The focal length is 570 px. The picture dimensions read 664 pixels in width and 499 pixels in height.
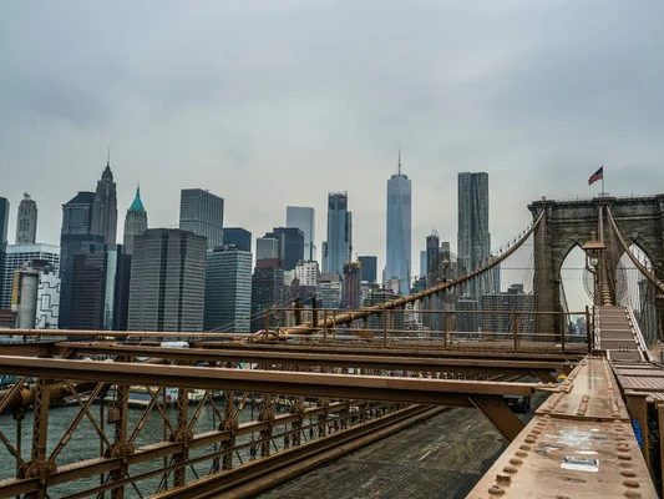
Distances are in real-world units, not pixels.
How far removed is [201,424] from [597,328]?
59922 mm

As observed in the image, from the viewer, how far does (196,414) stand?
16.0 m

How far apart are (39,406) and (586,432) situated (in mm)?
10491

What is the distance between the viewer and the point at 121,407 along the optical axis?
1278 centimetres

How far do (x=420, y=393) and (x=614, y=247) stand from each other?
55.8 metres

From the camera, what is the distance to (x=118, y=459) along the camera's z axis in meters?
12.2

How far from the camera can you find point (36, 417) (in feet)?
36.6

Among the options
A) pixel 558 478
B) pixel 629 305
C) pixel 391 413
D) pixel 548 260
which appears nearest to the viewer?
pixel 558 478

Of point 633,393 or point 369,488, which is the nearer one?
point 633,393

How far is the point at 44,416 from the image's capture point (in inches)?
436

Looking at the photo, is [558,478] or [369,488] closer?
[558,478]

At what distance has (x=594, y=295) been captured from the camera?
36336 millimetres

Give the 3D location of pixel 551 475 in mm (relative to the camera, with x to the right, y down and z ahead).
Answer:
(1011, 1043, 2586)

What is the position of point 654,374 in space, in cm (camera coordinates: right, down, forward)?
(630, 245, 1091)

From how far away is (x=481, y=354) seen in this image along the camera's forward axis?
14803mm

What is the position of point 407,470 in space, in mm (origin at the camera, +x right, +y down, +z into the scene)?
(2539, 7388, 18839)

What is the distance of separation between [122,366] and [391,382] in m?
3.88

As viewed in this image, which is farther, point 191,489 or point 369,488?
point 369,488

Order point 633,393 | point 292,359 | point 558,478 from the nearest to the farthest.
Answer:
point 558,478, point 633,393, point 292,359

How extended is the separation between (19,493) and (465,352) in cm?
1135

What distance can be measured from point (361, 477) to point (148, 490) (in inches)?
1287

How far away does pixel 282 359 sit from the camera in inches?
452

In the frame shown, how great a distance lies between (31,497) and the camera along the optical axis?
35.6 feet
